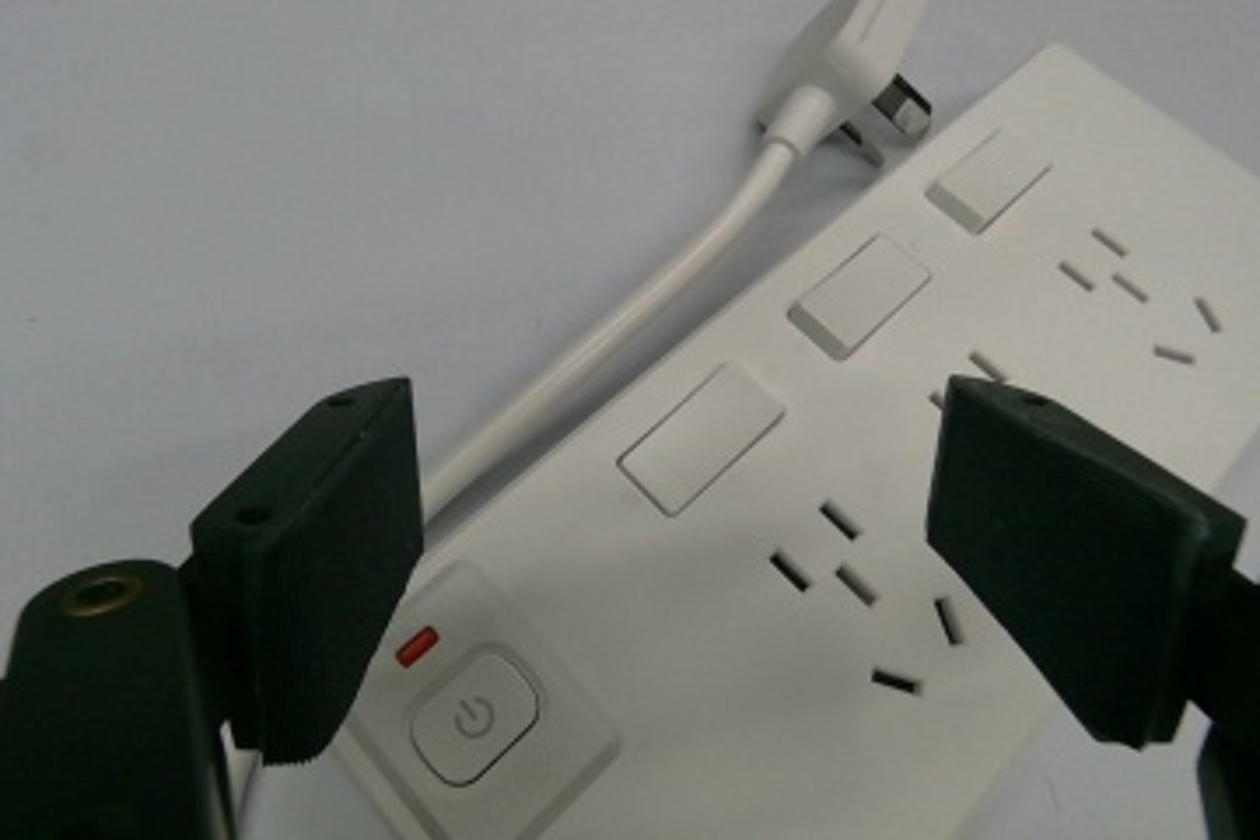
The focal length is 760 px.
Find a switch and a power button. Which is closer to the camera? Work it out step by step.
Switch: pixel (978, 187), depth ≈ 15.5 cm
Power button: pixel (474, 719), depth ≈ 11.1 cm
Depths: 11.1 < 15.5
Answer: power button
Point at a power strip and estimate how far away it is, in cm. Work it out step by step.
Position in the image: (694, 656)
Edges: (701, 334), (1031, 724)
Apparent size = √((1031 − 701)² + (724 − 334)²) = 511 px
Actual size ≈ 8.3 cm
Distance from the camera = focal length × actual size ÷ apparent size = 760 × 8.3 ÷ 511 = 12.3 cm
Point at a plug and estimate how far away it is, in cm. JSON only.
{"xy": [834, 78], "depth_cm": 16.3}
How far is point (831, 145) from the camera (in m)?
0.190
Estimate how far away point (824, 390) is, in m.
0.137
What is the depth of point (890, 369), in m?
0.140
